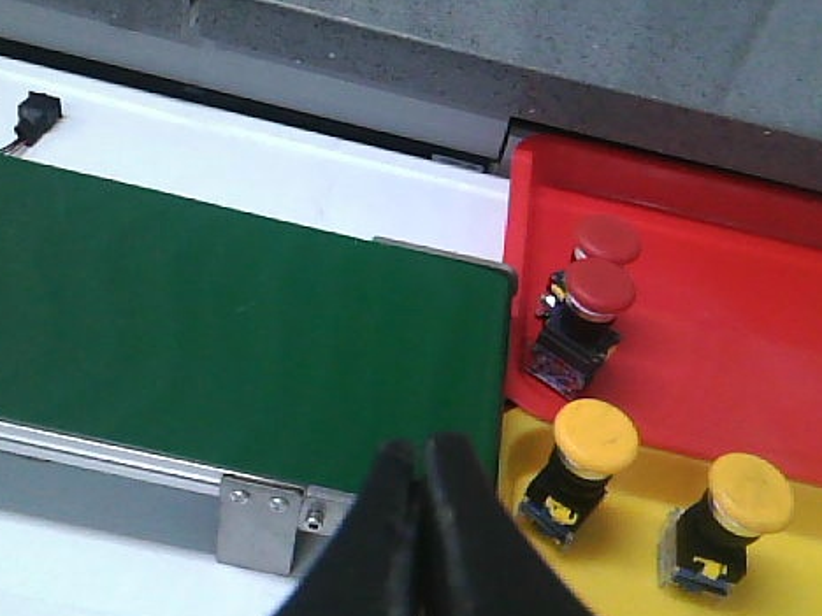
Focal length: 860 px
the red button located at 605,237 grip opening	0.03 metres.
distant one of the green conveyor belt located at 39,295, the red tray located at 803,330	The red tray.
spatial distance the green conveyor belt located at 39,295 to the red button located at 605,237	0.28 metres.
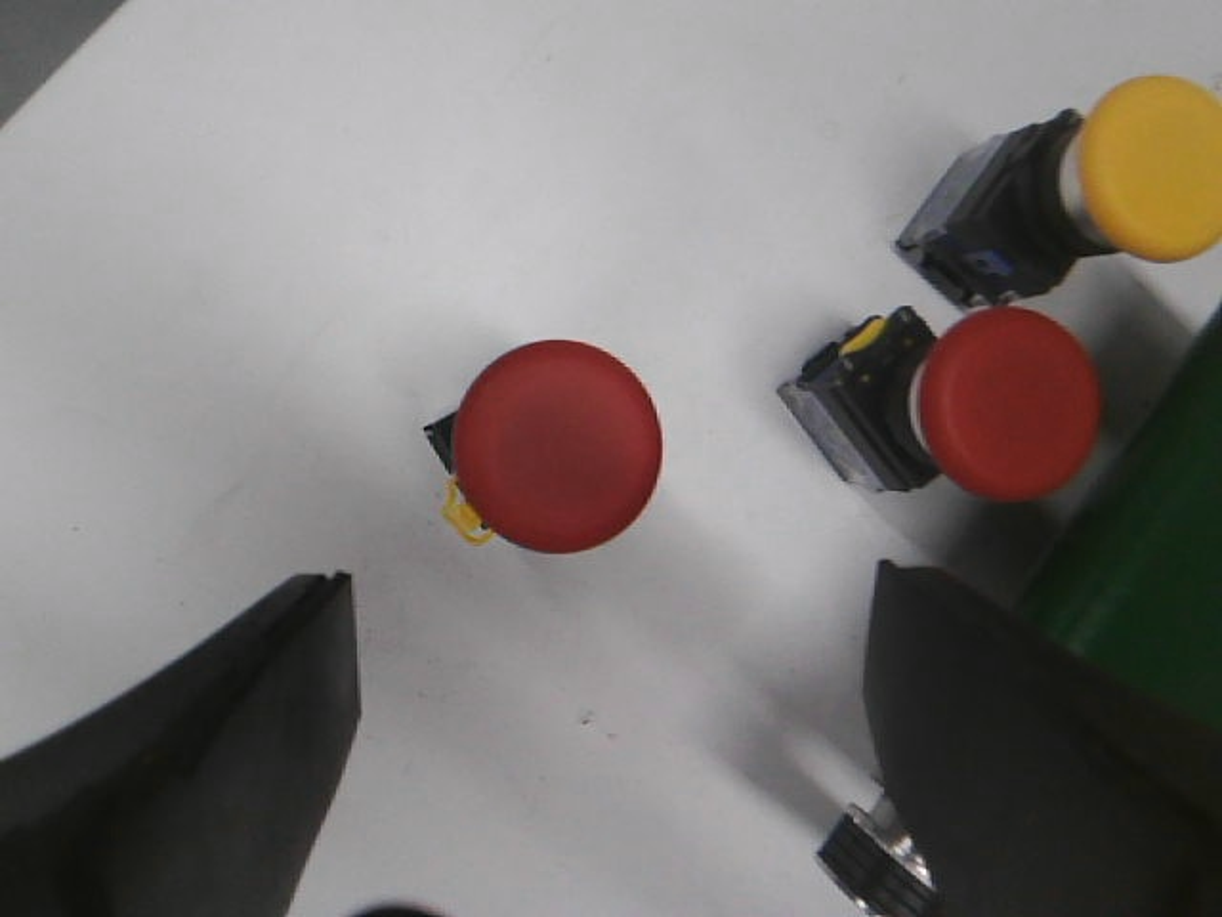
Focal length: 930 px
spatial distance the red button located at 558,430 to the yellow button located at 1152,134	0.14 metres.
